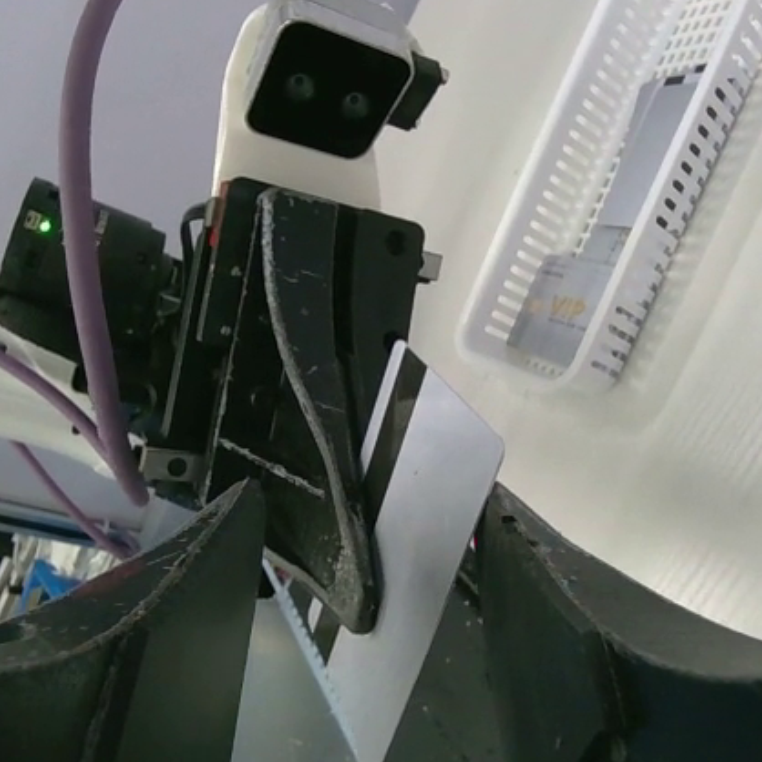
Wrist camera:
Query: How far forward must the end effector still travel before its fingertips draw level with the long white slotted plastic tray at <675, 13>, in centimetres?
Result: 36.0
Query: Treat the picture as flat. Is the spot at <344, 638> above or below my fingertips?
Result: Below
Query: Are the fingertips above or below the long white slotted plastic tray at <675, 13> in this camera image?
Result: Below
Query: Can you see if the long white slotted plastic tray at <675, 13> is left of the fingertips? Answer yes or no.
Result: No
